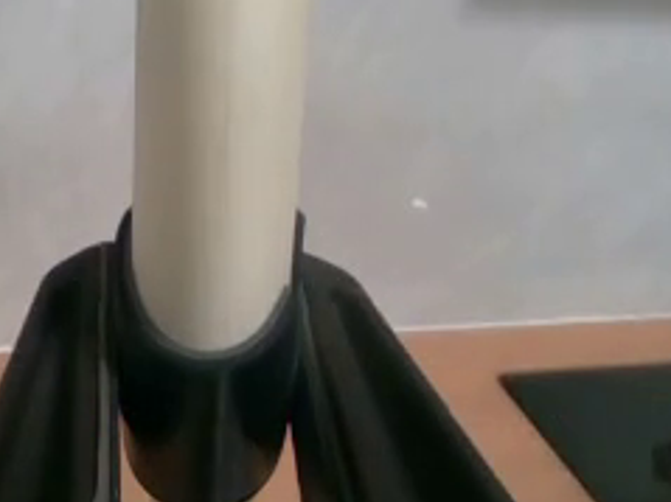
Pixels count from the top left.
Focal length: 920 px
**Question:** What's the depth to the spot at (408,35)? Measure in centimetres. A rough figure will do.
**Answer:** 75 centimetres

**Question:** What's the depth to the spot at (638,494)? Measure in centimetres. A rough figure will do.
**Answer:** 76 centimetres

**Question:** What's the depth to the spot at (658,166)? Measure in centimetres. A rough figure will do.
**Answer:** 94 centimetres

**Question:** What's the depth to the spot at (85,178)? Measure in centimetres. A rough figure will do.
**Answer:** 70 centimetres

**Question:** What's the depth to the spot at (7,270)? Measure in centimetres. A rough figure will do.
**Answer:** 72 centimetres

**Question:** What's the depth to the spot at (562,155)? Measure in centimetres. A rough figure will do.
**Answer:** 88 centimetres

